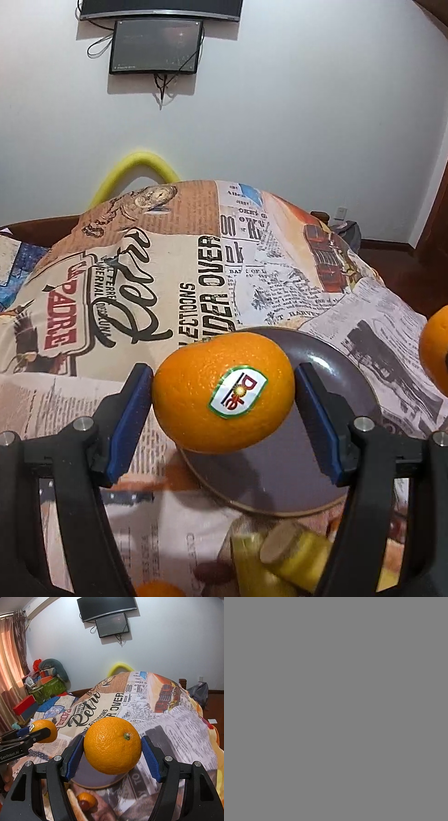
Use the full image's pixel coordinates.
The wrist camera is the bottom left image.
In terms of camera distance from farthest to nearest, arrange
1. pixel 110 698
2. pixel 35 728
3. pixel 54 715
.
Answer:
pixel 54 715
pixel 110 698
pixel 35 728

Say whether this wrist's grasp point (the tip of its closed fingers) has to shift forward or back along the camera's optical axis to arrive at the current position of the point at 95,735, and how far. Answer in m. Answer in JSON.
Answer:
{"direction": "back", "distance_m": 0.030}

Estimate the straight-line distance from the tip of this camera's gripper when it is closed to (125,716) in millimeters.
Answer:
287

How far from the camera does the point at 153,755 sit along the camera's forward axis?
0.243 ft

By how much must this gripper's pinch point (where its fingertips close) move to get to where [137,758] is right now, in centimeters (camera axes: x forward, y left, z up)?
(-3.3, -2.4, -0.9)

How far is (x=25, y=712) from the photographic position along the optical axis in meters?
0.857

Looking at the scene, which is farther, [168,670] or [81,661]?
[81,661]

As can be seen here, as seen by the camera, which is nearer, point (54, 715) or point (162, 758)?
point (162, 758)

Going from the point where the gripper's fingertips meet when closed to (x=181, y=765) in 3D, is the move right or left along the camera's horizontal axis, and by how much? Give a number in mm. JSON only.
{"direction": "right", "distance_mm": 53}

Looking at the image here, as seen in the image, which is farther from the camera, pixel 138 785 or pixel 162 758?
pixel 138 785

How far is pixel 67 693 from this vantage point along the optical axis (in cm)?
108.3

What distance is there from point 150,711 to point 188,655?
4.467ft

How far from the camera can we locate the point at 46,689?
135.2 centimetres

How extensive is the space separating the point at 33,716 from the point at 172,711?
1.234m

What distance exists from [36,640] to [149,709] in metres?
2.211

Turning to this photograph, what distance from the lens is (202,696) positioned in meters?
0.960

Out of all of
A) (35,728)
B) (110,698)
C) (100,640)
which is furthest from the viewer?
(100,640)

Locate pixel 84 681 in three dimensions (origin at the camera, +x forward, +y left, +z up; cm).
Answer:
(165.2, 44.6, 44.0)

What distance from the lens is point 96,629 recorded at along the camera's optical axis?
113.9cm

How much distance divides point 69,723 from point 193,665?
167.8cm

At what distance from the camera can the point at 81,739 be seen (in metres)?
0.105

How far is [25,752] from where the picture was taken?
0.102 metres

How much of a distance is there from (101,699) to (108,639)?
1.093 m

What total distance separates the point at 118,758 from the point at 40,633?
2.215 meters

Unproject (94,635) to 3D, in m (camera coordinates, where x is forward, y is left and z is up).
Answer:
(1.198, 0.237, 1.018)

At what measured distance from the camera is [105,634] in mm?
1104

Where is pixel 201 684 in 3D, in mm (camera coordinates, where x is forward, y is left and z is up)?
(1025, -1203, 338)
